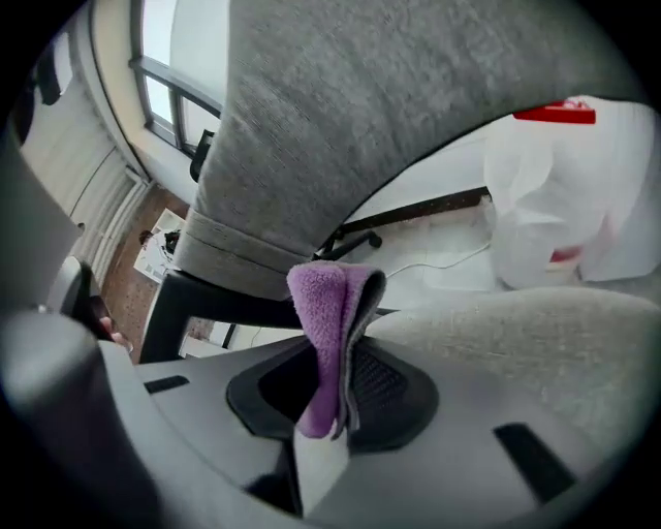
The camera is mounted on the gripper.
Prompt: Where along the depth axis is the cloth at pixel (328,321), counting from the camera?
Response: Roughly 91 millimetres.

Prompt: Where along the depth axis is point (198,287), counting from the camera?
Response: Roughly 113 millimetres.

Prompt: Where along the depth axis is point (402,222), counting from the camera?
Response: Roughly 867 millimetres.

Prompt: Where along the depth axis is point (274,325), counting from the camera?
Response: Roughly 161 millimetres.

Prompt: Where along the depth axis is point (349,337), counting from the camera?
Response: Roughly 93 millimetres.

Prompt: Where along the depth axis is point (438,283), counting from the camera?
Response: Roughly 577 millimetres.

